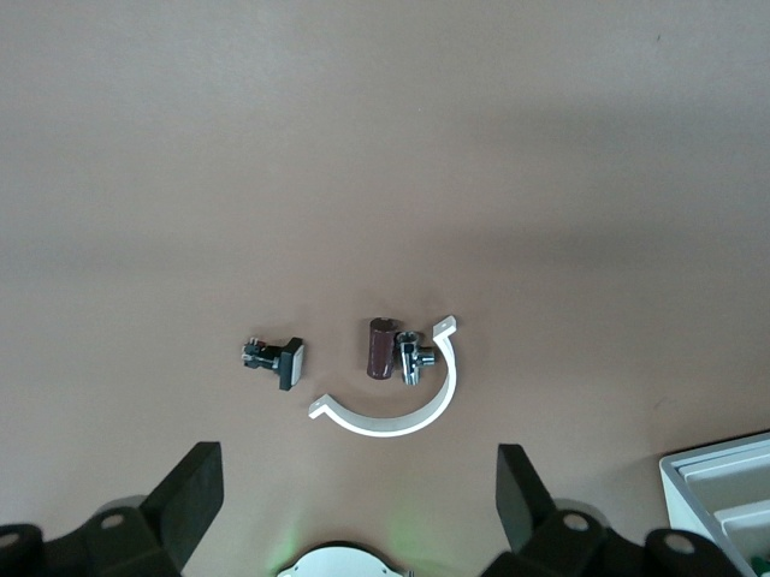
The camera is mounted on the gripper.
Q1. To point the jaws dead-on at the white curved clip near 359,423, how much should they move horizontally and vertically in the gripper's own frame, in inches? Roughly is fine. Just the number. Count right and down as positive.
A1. -1, 5

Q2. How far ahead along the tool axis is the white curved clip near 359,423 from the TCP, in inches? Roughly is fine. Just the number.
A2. 14

